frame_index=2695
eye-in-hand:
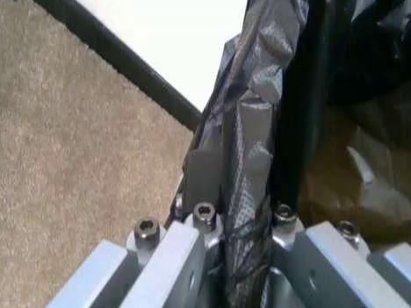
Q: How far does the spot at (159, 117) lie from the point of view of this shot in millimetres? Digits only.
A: 576
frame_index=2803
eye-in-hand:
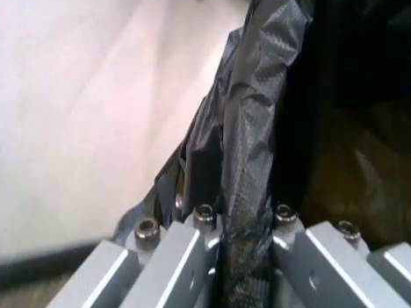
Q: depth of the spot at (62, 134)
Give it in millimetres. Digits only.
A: 360
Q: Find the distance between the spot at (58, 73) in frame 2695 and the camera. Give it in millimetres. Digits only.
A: 437
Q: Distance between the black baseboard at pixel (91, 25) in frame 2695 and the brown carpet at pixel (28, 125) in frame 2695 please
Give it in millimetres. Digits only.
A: 155
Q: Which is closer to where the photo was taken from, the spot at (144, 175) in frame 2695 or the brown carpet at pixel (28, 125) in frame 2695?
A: brown carpet at pixel (28, 125) in frame 2695
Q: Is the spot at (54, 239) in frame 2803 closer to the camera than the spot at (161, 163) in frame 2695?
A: Yes.
